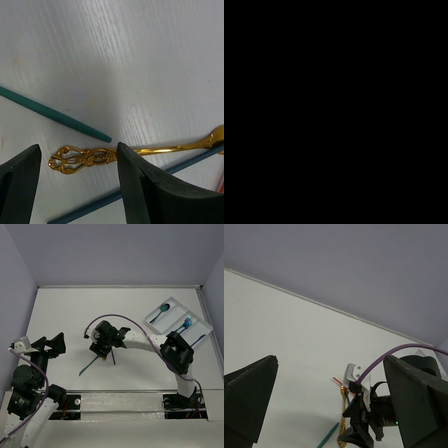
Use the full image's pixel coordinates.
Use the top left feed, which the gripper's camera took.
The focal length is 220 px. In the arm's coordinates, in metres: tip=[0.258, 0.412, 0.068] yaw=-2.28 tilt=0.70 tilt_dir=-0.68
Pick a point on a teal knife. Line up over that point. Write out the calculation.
Teal knife: at (8, 93)
Going straight down, the gripper lands at: (80, 135)
Error right in the picture: about -0.060 m
Error up in the picture: about 0.036 m
Picture right, in the arm's axes = (cos(yaw), sin(yaw)) = (cos(-2.28), sin(-2.28)) = (-0.651, -0.759)
Picture up, in the arm's axes = (-sin(yaw), cos(yaw)) = (0.759, -0.651)
Move = error right * picture right + error up * picture up = -0.060 * (-0.651, -0.759) + 0.036 * (0.759, -0.651) = (0.066, 0.022) m
Goal = tip + move = (0.258, 0.412) + (0.066, 0.022) = (0.324, 0.434) m
Length of the move = sqrt(0.066^2 + 0.022^2) = 0.070 m
Lined up before the move (within 0.02 m)? 0.070 >= 0.02, so no
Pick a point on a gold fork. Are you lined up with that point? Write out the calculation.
Gold fork: at (156, 150)
Going straight down, the gripper lands at: (80, 135)
Error right in the picture: about 0.064 m
Error up in the picture: about -0.013 m
Picture right, in the arm's axes = (cos(yaw), sin(yaw)) = (cos(-2.28), sin(-2.28)) = (-0.651, -0.759)
Picture up, in the arm's axes = (-sin(yaw), cos(yaw)) = (0.759, -0.651)
Move = error right * picture right + error up * picture up = 0.064 * (-0.651, -0.759) + (-0.013) * (0.759, -0.651) = (-0.052, -0.040) m
Goal = tip + move = (0.258, 0.412) + (-0.052, -0.040) = (0.206, 0.372) m
Length of the move = sqrt((-0.052)^2 + (-0.040)^2) = 0.066 m
Lined up (within 0.02 m)? 0.066 >= 0.02, so no
